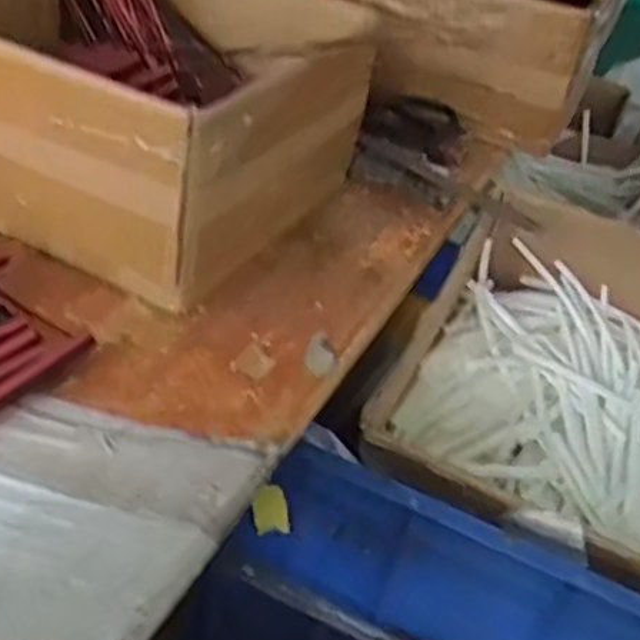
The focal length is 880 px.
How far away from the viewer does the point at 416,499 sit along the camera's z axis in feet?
2.36

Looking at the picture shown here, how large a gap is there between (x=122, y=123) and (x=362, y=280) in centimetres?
28.3

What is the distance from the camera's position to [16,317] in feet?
2.25

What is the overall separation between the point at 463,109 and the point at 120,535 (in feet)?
2.36

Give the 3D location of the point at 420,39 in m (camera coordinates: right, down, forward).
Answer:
(0.117, -0.326, 1.035)

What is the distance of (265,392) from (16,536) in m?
0.22

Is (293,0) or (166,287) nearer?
(166,287)

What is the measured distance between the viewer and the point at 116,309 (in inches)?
28.03

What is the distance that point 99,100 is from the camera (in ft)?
2.08

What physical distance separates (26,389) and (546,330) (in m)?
0.56

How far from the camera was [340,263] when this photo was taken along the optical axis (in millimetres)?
838

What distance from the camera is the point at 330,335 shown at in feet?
2.39

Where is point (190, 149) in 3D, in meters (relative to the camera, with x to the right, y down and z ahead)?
(-0.092, -0.121, 0.625)

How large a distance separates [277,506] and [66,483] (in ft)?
0.91

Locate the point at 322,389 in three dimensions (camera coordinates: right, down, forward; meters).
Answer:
(0.002, 0.053, 0.677)

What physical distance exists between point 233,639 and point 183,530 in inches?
19.83

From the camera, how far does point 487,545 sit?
2.323ft

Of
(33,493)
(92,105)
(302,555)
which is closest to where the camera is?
(33,493)

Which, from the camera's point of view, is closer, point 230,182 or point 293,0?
point 230,182

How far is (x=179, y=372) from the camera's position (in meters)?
0.67

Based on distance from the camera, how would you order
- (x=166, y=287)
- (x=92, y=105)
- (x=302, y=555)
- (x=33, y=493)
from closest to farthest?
(x=33, y=493) < (x=92, y=105) < (x=166, y=287) < (x=302, y=555)

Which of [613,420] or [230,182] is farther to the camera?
[613,420]

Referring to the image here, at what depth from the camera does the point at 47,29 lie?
2.924 ft
